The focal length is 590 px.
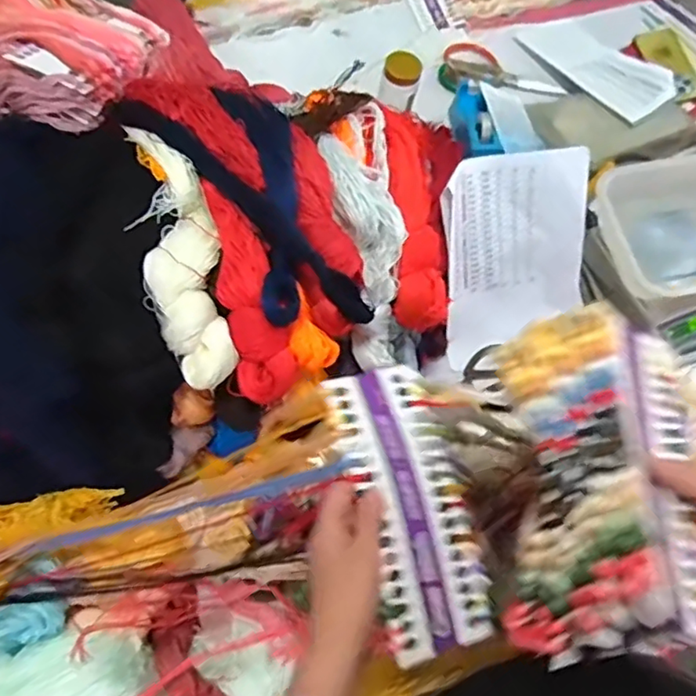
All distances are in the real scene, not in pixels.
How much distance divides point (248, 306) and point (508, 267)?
0.42m

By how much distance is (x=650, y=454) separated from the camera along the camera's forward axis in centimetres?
43.7

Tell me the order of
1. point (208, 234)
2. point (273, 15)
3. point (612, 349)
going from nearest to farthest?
point (612, 349) < point (208, 234) < point (273, 15)

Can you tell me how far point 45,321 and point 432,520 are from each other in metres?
0.41

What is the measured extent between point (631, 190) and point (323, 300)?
0.56 m

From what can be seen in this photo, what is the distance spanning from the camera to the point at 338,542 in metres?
0.45

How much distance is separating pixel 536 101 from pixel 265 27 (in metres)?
0.54

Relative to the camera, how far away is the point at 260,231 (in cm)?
65.5

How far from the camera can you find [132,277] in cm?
64.3

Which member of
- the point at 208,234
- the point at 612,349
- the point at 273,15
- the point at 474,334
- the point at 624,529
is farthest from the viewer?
the point at 273,15

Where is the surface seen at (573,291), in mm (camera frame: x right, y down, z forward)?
(350, -87, 923)

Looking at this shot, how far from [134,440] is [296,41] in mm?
811

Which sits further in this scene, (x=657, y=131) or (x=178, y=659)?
(x=657, y=131)

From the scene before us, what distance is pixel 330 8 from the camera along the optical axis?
116.9cm

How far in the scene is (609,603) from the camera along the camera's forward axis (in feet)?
1.20

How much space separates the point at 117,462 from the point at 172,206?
0.30 m

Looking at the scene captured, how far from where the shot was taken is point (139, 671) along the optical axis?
63.6 centimetres

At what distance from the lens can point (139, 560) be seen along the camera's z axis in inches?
26.17

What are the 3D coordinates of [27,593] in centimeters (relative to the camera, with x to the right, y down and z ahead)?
(-33.4, 25.6, 61.9)

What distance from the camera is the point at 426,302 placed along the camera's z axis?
71.8 cm

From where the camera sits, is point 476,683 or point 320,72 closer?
point 476,683

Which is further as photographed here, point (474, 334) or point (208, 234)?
point (474, 334)

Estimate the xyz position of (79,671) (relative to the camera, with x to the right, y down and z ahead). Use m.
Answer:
(-0.270, 0.325, 0.597)
